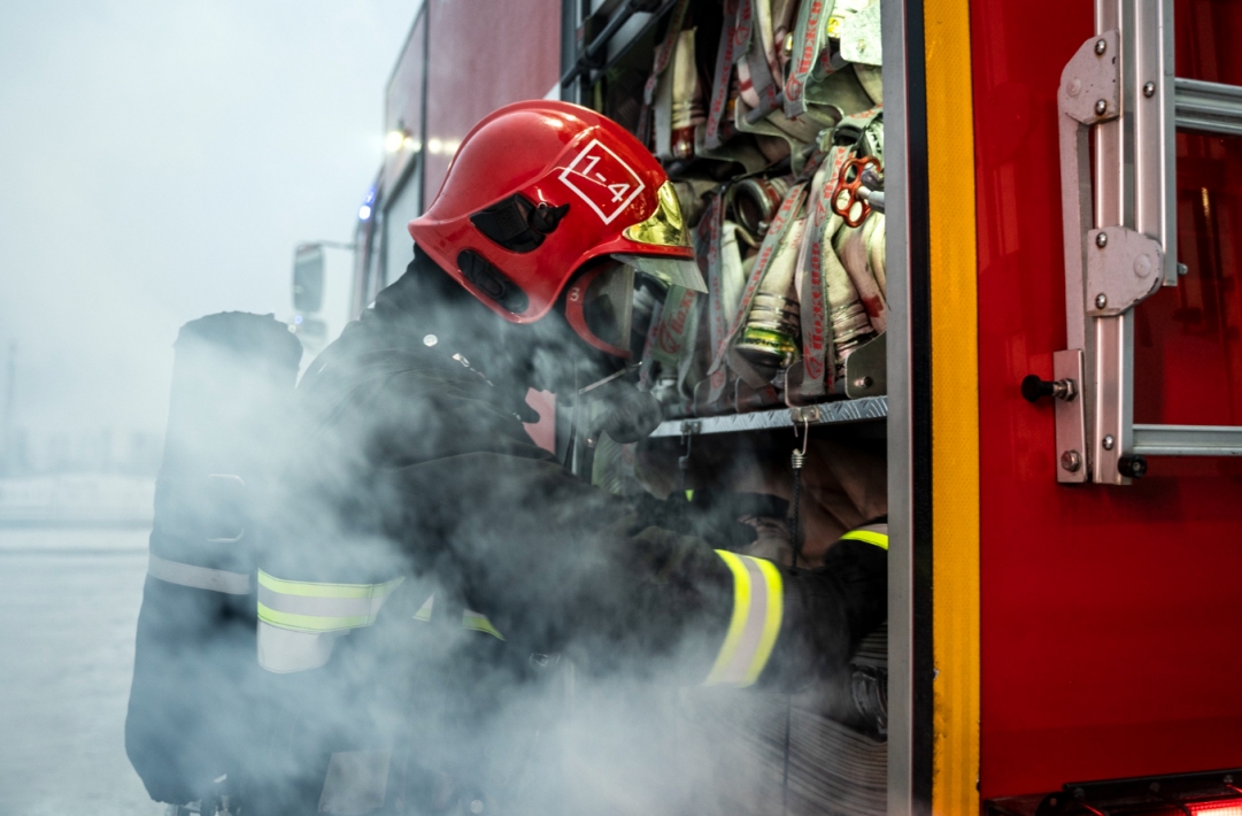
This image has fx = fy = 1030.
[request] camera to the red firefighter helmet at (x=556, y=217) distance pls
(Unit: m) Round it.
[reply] Roughly 1.3 m
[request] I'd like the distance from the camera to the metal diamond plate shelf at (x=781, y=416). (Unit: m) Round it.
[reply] Roughly 1.3 m
